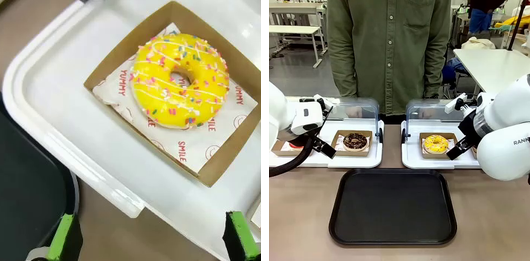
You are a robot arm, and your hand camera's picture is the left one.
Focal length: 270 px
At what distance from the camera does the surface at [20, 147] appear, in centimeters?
Looks like 26.9 centimeters.
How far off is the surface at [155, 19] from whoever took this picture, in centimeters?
Estimated at 25.5 centimeters.
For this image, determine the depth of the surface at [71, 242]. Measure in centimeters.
I'd say 11.8 centimeters.
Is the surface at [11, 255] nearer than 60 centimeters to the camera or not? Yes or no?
yes
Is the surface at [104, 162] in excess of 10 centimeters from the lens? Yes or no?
yes
